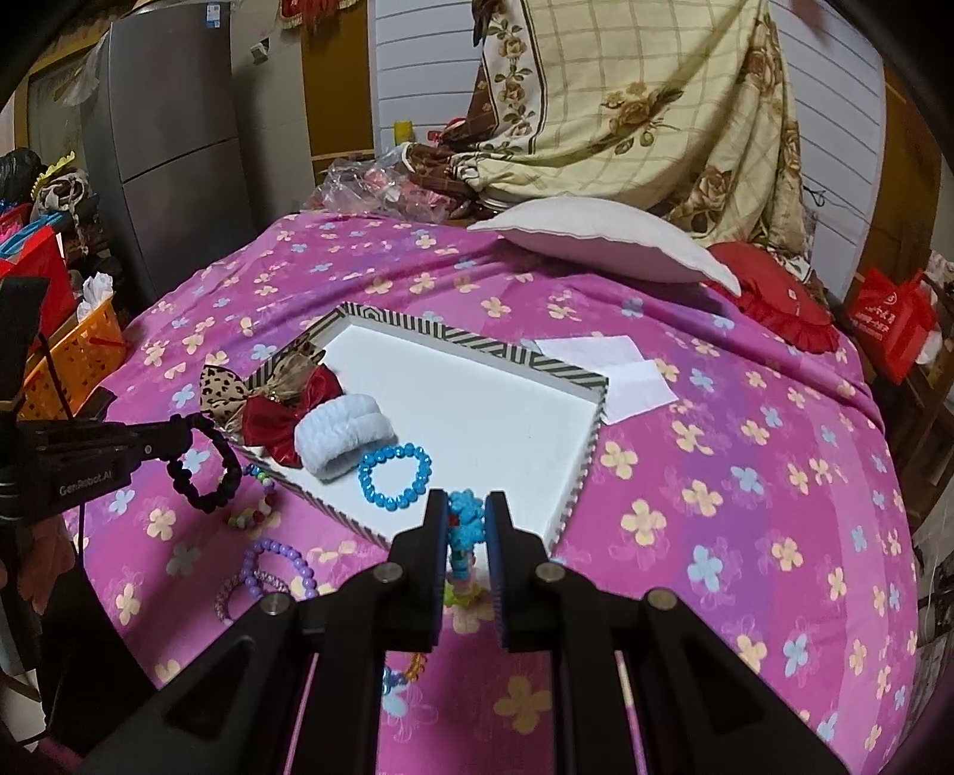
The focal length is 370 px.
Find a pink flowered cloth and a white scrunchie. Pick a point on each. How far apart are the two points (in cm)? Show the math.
Pink flowered cloth: pixel (753, 496), depth ≈ 27.1 cm
White scrunchie: pixel (343, 428), depth ≈ 28.0 cm
Gap across the image ≈ 39.3 cm
Depth gap = 28.0 - 27.1 = 0.9 cm
Total distance = √(gap across the image² + depth gap²) = √(39.3² + 0.9²) = 39.3 cm
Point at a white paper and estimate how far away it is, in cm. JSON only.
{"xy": [637, 386], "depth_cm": 37.4}
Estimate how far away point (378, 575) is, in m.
0.07
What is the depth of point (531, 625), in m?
0.06
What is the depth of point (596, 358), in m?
0.41
